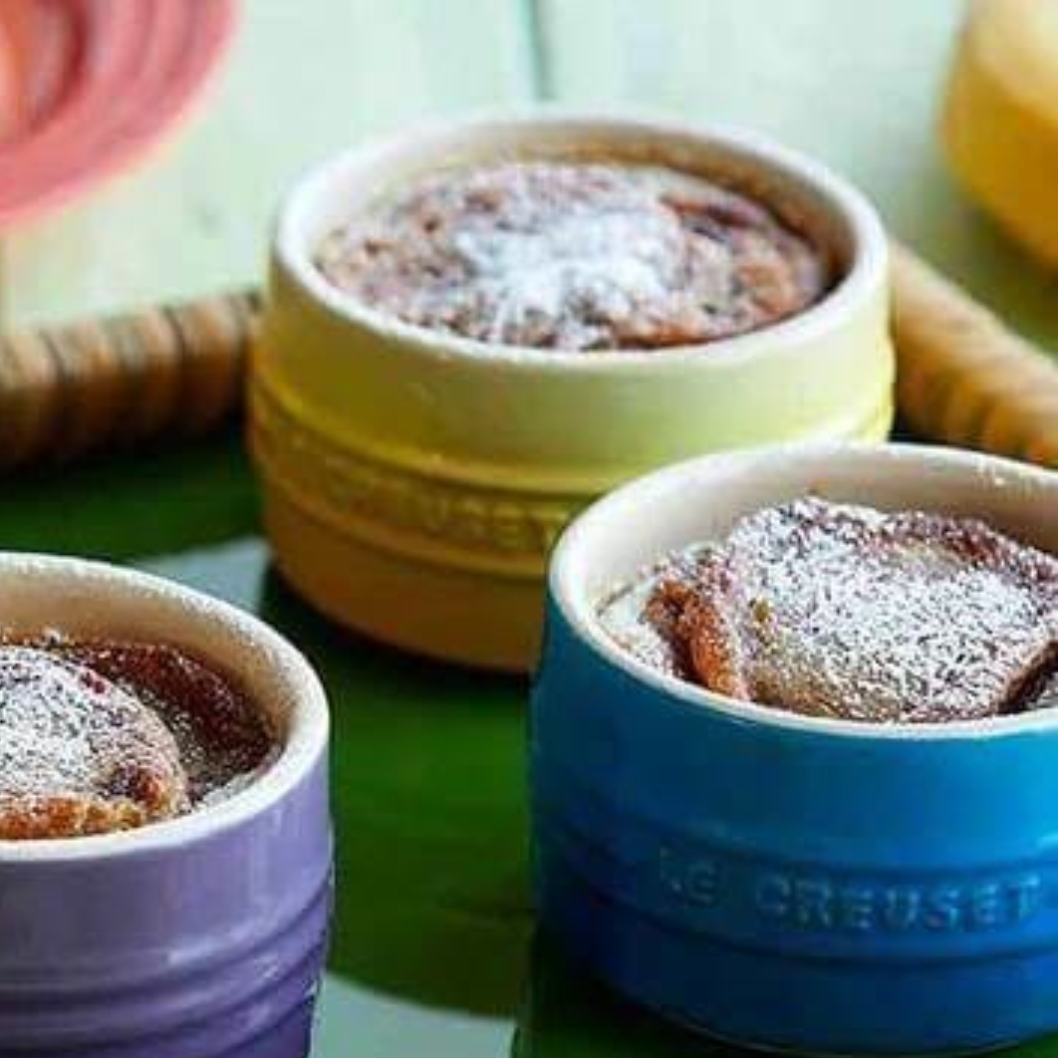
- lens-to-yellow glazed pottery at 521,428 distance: 96 cm
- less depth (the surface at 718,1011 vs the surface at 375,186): The surface at 718,1011
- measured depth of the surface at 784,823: 86 cm
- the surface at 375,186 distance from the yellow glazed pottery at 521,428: 8 cm
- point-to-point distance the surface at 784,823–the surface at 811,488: 8 cm
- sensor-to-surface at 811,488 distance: 93 cm
